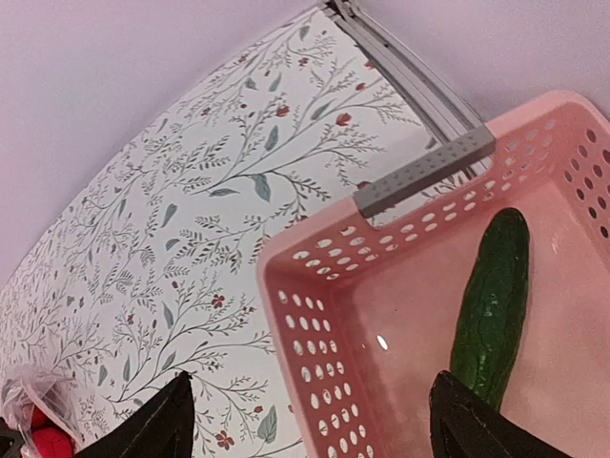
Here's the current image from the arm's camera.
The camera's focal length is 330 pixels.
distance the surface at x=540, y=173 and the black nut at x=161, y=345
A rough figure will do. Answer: I don't see a black nut.
Where in the image do you see a dark green cucumber, and how far from the camera (in centimeters)? Answer: x=491, y=305, 15 centimetres
